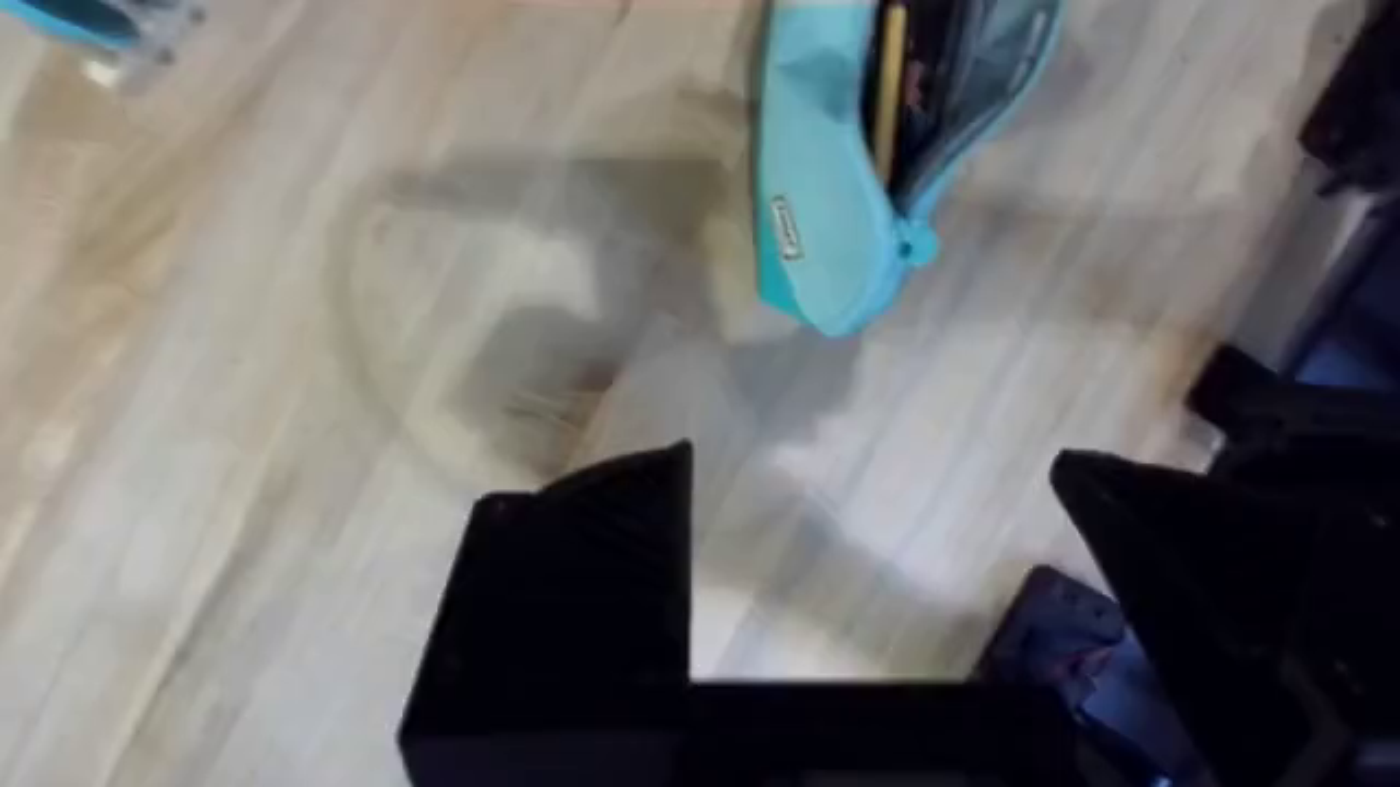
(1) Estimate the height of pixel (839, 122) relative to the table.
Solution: 0.090 m
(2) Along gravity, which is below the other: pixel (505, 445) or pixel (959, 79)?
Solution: pixel (505, 445)
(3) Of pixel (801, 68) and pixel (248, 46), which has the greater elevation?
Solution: pixel (801, 68)
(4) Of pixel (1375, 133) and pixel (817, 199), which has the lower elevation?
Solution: pixel (1375, 133)
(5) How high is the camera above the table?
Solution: 0.445 m
